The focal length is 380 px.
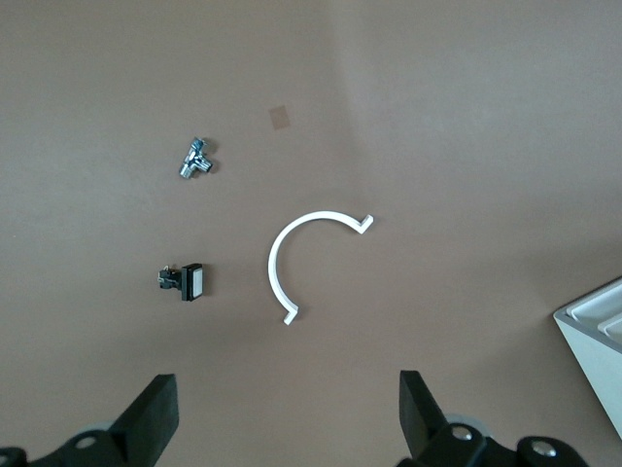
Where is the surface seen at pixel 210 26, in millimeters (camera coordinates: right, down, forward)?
(-142, -290, 513)

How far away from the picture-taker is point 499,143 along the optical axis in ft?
1.717

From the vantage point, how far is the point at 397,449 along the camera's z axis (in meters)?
0.591

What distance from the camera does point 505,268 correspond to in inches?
21.57

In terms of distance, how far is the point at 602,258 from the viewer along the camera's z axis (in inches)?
21.30

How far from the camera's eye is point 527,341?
0.562 m

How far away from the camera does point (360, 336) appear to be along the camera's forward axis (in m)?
0.569

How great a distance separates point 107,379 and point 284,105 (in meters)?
0.503

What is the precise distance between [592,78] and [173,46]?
1.886ft

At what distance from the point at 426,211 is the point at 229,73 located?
1.107 ft

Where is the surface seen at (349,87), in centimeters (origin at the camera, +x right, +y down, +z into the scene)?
(4.9, -20.8, 51.9)

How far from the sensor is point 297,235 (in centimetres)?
55.1

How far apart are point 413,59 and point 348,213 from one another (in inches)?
8.96

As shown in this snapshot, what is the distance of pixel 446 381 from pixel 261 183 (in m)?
0.409

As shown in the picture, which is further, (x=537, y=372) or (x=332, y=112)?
(x=537, y=372)

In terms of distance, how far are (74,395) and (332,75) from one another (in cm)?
63.2

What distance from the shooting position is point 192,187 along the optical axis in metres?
0.545

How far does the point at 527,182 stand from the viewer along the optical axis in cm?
53.0

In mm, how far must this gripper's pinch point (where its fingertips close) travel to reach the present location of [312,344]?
421

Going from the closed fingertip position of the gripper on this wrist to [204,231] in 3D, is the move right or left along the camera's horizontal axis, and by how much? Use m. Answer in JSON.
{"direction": "left", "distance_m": 0.151}

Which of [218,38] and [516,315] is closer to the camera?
[218,38]

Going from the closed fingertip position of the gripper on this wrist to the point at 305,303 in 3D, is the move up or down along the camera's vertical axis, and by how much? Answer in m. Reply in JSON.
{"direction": "down", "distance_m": 0.035}

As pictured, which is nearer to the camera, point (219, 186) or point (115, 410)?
point (219, 186)

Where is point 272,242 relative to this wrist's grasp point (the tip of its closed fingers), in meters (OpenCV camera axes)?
(-0.050, -0.055, 0.389)

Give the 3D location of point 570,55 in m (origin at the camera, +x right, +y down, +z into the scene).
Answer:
(0.345, -0.245, 0.504)
